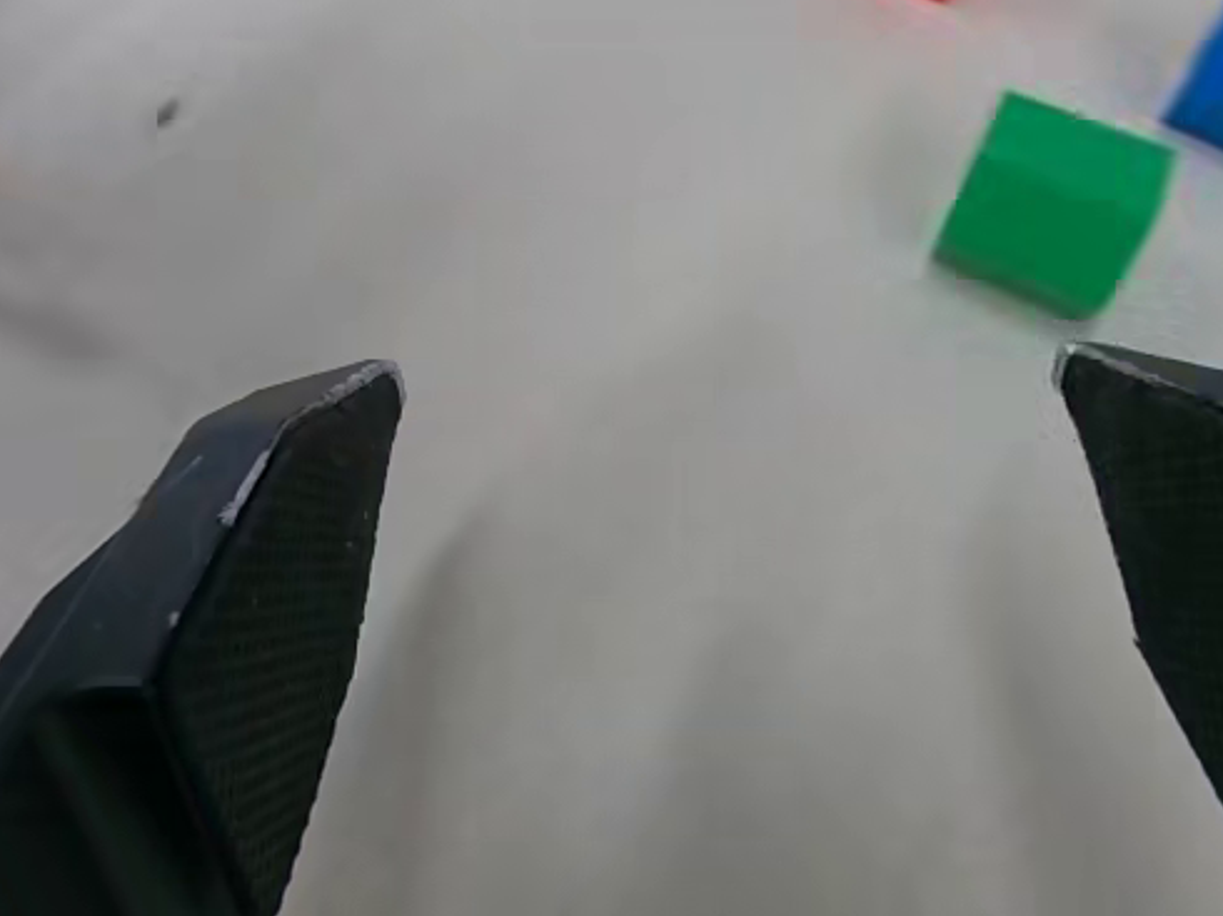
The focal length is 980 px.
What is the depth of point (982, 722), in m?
0.11
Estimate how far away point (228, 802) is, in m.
0.06
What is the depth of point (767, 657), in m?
0.13
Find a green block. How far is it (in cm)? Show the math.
Pixel: (1062, 195)
Opposite edges: (1020, 293), (1092, 120)
Apparent span = sqrt((1092 - 1020)^2 + (293 - 120)^2) = 187 px
Actual span: about 3.2 cm
Distance from the camera = focal length * actual span / apparent span = 980 * 3.2 / 187 = 16.8 cm
